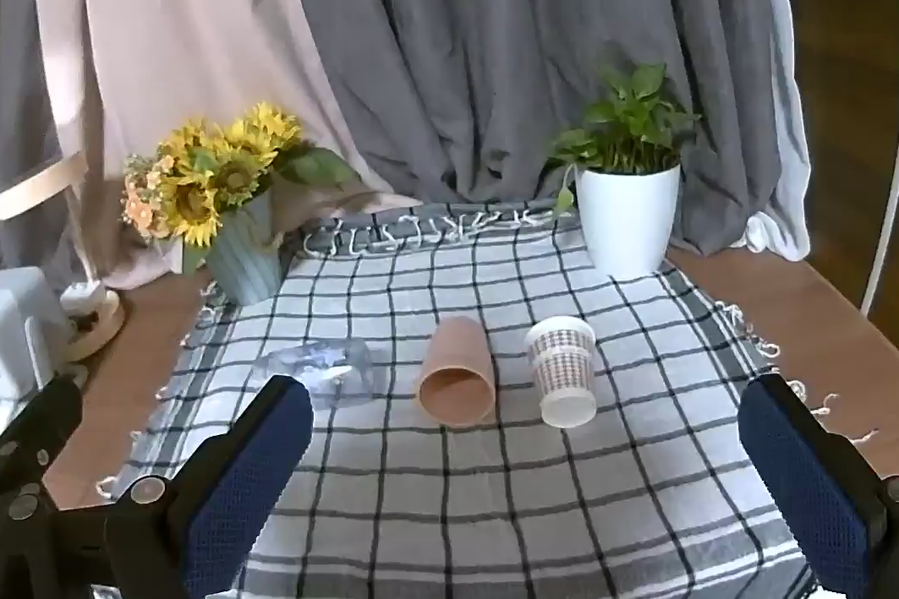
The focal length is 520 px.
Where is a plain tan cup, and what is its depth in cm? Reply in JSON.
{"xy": [457, 364], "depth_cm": 46.4}
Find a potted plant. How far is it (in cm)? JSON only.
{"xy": [622, 155], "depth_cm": 65.6}
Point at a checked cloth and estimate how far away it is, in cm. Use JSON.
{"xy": [509, 539], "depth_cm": 36.5}
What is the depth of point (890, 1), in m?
0.441
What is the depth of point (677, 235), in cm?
78.0
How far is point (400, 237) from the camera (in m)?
0.825
